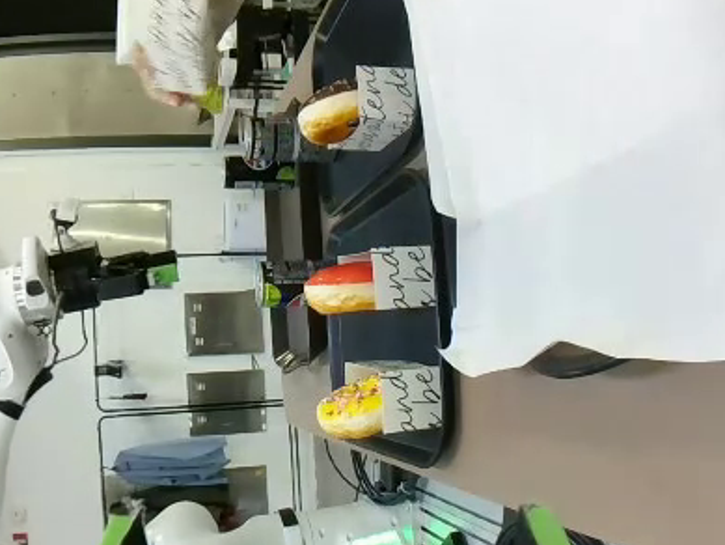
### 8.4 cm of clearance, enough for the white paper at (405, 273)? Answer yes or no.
Yes

